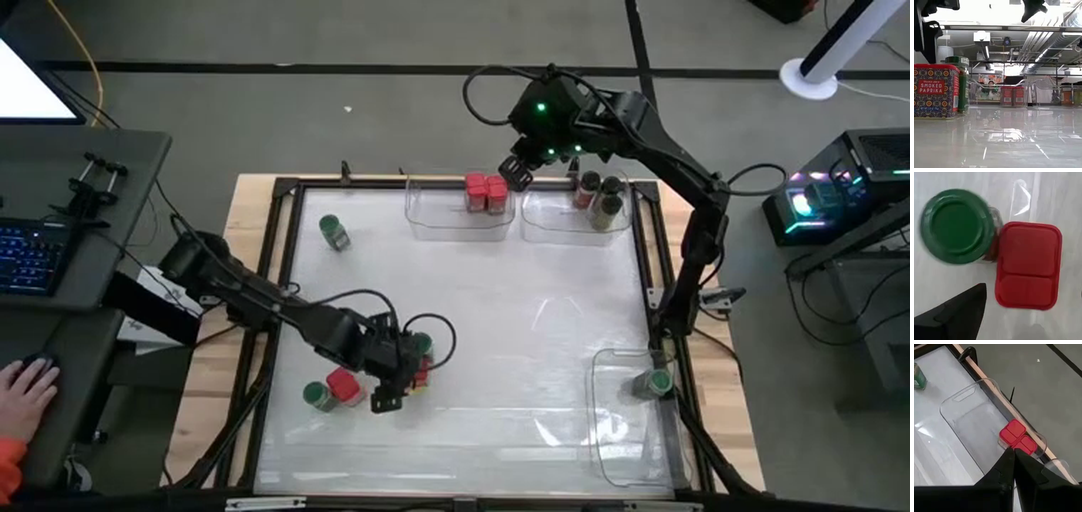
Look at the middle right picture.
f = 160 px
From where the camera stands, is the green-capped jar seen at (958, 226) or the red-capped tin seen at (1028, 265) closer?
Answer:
The green-capped jar.
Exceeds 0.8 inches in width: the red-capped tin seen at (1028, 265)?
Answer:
Yes.
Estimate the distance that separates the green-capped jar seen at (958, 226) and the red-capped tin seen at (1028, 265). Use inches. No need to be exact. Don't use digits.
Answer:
Two inches.
